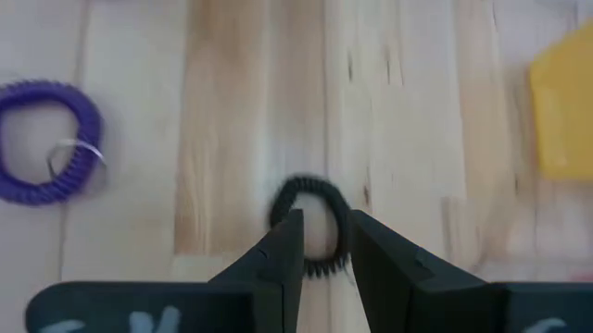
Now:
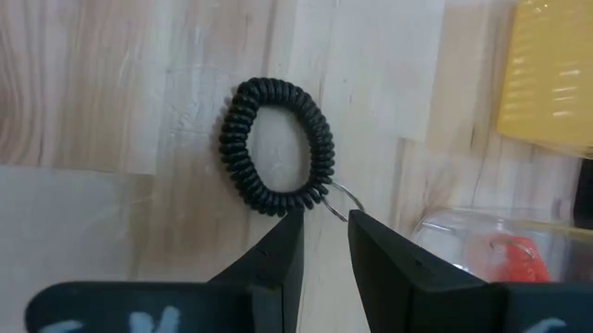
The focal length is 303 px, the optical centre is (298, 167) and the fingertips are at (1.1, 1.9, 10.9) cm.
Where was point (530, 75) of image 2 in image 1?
[559, 123]
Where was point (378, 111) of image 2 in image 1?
[418, 182]
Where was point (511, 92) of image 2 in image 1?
[547, 139]
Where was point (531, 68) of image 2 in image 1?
[559, 117]
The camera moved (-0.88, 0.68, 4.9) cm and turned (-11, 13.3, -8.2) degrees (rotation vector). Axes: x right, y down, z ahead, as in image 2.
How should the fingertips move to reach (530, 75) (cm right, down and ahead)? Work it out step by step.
Same point in image 1: (559, 123)
Lens distortion: small
Without the rotation = (559, 123) rotated by (11, -13.3, 8.2) degrees = (468, 102)
Parallax in x = 468 - 530 = -62 px
Pixels from centre = 468 - 298 = 170 px
Depth = (focal length * move right - pixels from centre * move ahead) / parallax = (303 * (-0.88) - 170 * 4.9) / (-62) = (-266.64 - 833) / (-62) = -1099.64 / (-62) = 17.7 cm
Right of the camera: about 13.7 cm
Down from the camera: about -5.5 cm
Offset = (right, down, depth) - fingertips = (13.7, -5.5, 17.7) - (1.1, 1.9, 10.9) = (12.6, -7.4, 6.8) cm
Between the fingers? no
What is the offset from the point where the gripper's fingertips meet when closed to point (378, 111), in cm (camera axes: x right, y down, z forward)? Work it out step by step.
Same point in image 1: (418, 182)
Lens distortion: small
Without the rotation = (418, 182) rotated by (11, -13.3, 8.2) degrees = (344, 136)
Parallax in x = 344 - 378 = -34 px
Pixels from centre = 344 - 298 = 46 px
Depth = (focal length * move right - pixels from centre * move ahead) / parallax = (303 * (-0.88) - 46 * 4.9) / (-34) = (-266.64 - 225.4) / (-34) = -492.04 / (-34) = 14.5 cm
Right of the camera = (x - centre x) * depth / focal length = (378 - 298) * 14.5 / 303 = 3.8 cm
Down from the camera = (y - centre y) * depth / focal length = (111 - 167) * 14.5 / 303 = -2.7 cm
Offset = (right, down, depth) - fingertips = (3.8, -2.7, 14.5) - (1.1, 1.9, 10.9) = (2.7, -4.6, 3.6) cm
Between the fingers? no
